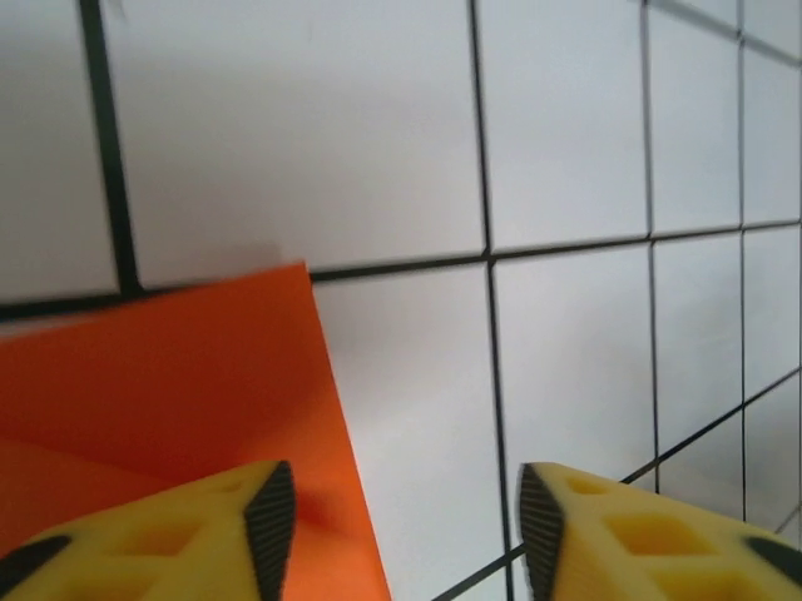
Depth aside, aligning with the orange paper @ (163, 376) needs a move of 5 centimeters left and 2 centimeters up.
